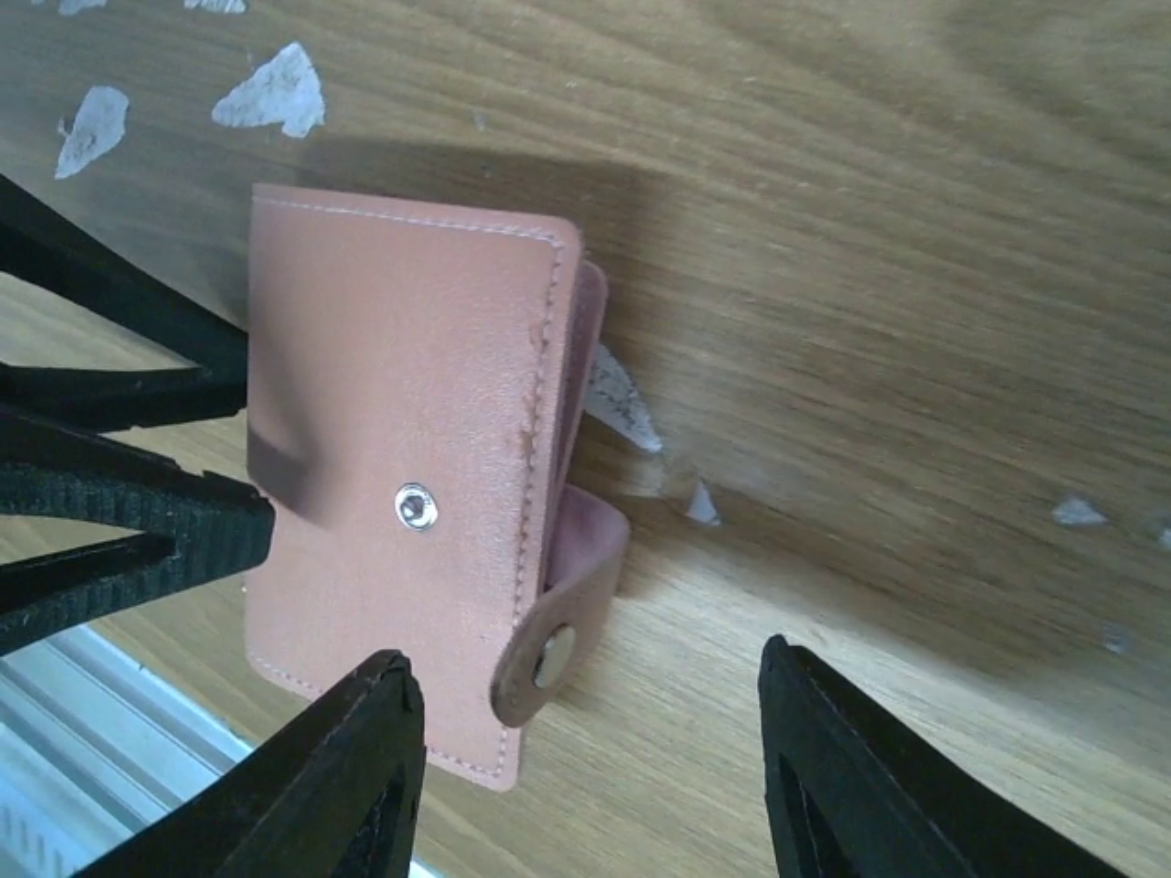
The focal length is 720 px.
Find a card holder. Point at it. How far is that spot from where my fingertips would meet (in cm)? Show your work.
Where the fingertips would meet: at (591, 688), depth: about 9.6 cm
Card holder: at (425, 333), depth: about 12.1 cm
Ahead = object depth - fingertip depth = 12.1 - 9.6 = 2.5 cm
Right of the fingertips: about -2.8 cm
Down from the fingertips: about -5.1 cm
Straight-line distance = sqrt(ahead^2 + right^2 + down^2) = sqrt(2.5^2 + (-2.8)^2 + (-5.1)^2) = 6.3 cm
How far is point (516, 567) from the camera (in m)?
0.121
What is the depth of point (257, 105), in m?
0.156
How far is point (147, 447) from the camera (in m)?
0.198
